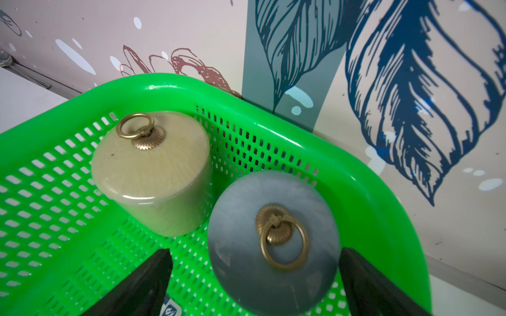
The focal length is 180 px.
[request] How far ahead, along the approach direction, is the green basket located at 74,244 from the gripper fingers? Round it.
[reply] Around 2 inches.
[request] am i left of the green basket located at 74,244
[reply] No.
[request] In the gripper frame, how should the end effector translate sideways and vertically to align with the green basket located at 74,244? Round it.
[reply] 6 inches left; 2 inches down.
